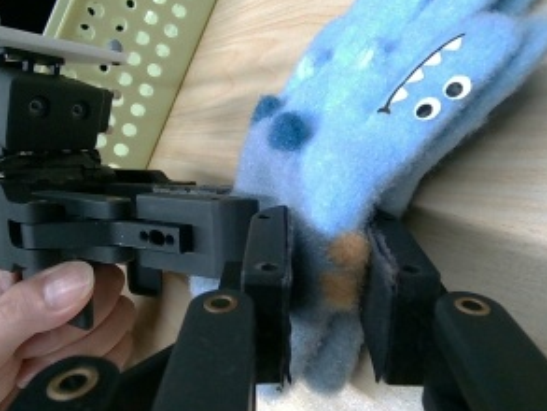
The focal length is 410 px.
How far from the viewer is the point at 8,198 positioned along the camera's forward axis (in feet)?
0.426

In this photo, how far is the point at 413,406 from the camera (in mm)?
89

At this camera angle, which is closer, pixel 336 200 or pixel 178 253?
pixel 336 200

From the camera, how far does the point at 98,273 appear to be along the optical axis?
169mm

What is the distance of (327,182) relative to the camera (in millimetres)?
92

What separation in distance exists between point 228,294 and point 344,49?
0.265ft

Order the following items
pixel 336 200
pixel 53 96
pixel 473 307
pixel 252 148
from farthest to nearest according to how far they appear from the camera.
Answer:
pixel 53 96, pixel 252 148, pixel 336 200, pixel 473 307

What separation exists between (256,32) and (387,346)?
0.668 feet

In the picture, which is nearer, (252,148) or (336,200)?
(336,200)

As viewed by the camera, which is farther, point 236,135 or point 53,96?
point 236,135

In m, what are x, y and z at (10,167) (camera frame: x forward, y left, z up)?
(0.156, 0.100, 0.015)

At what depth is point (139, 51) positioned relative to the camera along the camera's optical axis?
10.83 inches

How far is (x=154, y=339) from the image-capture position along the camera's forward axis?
211 millimetres

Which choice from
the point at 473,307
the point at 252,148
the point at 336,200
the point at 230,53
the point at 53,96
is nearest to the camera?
the point at 473,307

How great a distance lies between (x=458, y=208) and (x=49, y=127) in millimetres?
155

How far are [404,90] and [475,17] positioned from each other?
2.1 cm

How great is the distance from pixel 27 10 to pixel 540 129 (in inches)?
41.45

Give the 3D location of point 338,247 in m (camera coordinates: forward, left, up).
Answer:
(0.087, -0.014, -0.009)

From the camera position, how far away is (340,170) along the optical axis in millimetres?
90

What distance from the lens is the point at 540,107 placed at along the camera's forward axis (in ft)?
0.315

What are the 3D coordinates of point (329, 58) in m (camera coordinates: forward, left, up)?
(0.121, -0.017, 0.044)

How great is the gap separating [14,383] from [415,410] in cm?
15.8

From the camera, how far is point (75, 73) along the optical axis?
10.04 inches
